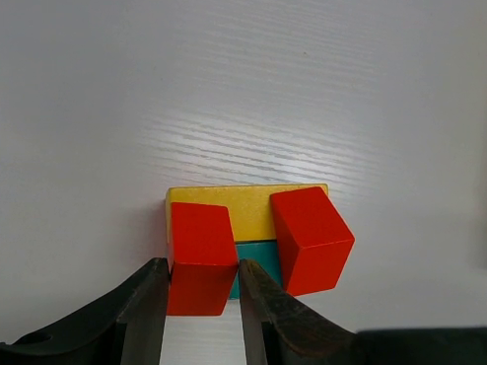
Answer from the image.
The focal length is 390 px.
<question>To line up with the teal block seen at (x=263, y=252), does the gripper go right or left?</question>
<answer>right</answer>
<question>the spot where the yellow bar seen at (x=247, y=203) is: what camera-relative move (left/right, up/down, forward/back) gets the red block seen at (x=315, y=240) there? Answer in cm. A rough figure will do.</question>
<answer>left: 3 centimeters, up: 2 centimeters and forward: 2 centimeters</answer>
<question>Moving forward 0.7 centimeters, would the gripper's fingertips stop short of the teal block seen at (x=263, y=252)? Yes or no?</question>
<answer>yes</answer>
